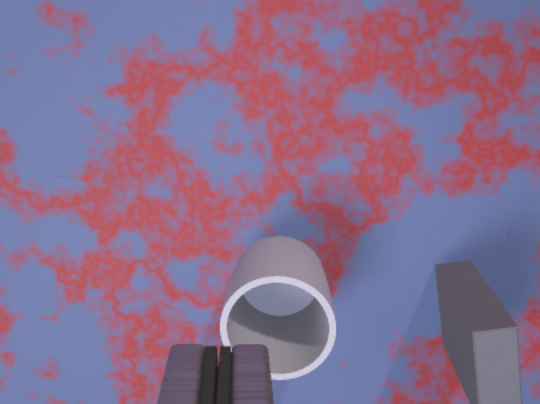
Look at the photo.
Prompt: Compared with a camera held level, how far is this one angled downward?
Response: 72 degrees.

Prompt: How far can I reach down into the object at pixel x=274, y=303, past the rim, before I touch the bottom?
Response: 0.052 metres.

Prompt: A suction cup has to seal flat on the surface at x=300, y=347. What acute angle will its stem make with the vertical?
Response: 89 degrees.

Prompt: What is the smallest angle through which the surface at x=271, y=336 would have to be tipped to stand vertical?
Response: 3 degrees.

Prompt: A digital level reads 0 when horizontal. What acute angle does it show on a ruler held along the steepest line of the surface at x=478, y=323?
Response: 90 degrees.

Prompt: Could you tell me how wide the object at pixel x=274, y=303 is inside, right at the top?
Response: 0.045 metres.

